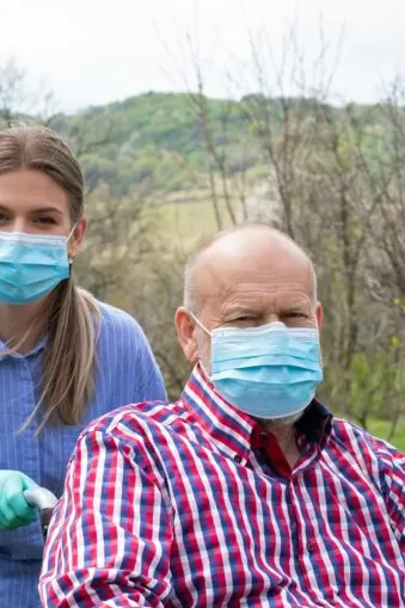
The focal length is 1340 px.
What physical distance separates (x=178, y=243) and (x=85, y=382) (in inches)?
723

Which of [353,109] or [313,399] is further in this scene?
[353,109]

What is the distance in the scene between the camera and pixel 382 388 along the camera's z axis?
11.6 meters

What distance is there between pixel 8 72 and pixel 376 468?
26.0m

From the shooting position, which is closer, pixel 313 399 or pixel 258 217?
pixel 313 399

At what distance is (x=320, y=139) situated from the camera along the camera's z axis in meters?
10.4

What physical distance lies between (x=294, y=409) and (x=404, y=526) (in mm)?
331

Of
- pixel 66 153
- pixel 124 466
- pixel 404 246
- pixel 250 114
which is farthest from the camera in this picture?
pixel 250 114

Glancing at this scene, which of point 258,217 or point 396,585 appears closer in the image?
point 396,585

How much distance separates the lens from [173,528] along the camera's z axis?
238 centimetres

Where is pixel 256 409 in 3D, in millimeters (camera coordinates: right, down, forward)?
(104, 204, 2583)

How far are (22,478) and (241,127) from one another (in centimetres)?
917

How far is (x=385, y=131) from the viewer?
31.5 feet

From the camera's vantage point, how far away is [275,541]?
2.43m

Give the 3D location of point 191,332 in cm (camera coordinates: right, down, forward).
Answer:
(-2, 6, 277)

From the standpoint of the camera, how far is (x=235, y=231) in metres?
2.71

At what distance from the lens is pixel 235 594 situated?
236 centimetres

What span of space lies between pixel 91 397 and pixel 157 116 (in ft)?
230

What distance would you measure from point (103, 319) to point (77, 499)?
79 centimetres

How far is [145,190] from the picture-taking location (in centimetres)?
3055

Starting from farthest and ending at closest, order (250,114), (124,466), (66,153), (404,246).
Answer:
1. (250,114)
2. (404,246)
3. (66,153)
4. (124,466)

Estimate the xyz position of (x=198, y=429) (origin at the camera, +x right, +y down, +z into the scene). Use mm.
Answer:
(-7, 240, 2549)

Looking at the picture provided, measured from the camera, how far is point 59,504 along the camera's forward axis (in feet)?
8.19
